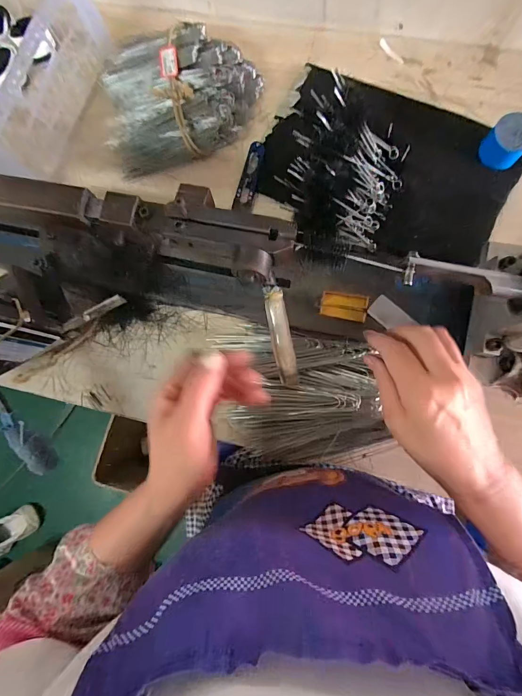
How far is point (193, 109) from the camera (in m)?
0.417
